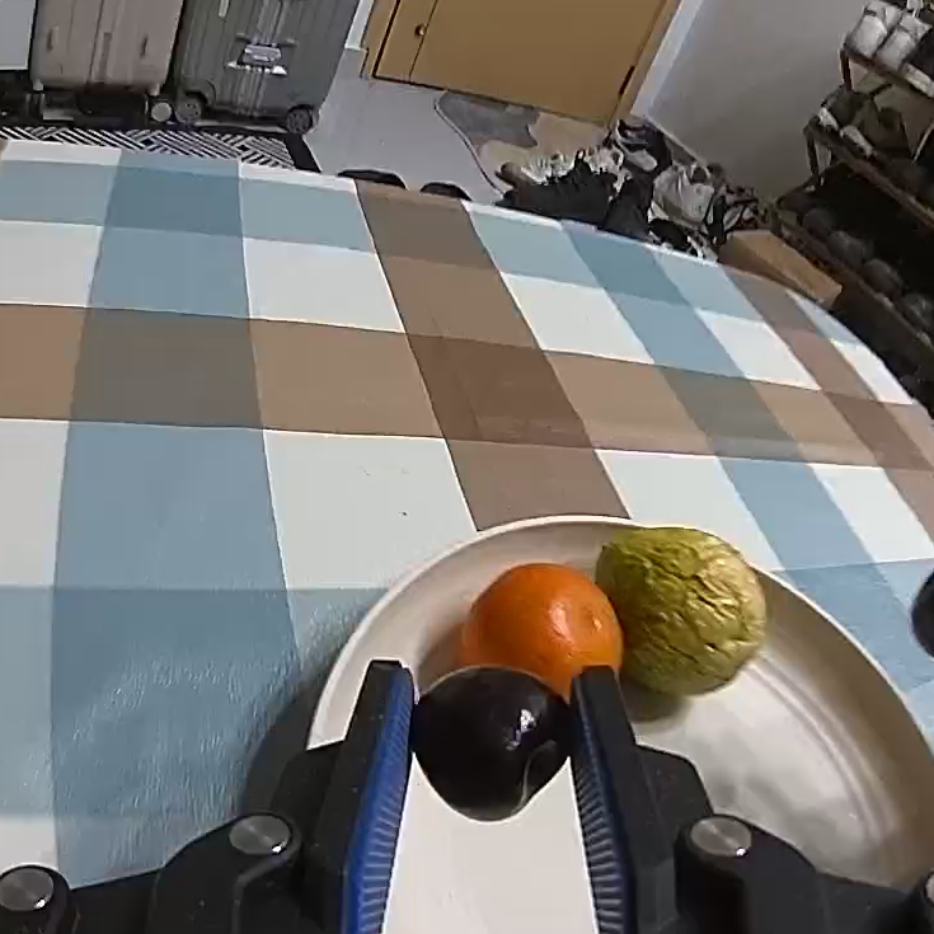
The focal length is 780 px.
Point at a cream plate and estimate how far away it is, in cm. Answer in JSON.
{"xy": [817, 794], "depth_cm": 23.8}
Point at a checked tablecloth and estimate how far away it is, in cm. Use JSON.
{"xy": [131, 477], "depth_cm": 23.9}
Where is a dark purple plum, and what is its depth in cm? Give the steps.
Pixel: (489, 759)
Opposite edges: (434, 789), (542, 681)
Span in pixels = √((542 − 434)² + (789 − 681)²) = 153 px
Real span ≈ 2.4 cm
Distance from the camera = focal length × real span ÷ span in pixels = 780 × 2.4 ÷ 153 = 12.2 cm
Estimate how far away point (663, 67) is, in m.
2.453
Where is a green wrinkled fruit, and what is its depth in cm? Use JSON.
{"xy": [684, 613], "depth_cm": 22.1}
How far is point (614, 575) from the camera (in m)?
0.234
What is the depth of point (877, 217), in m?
1.710
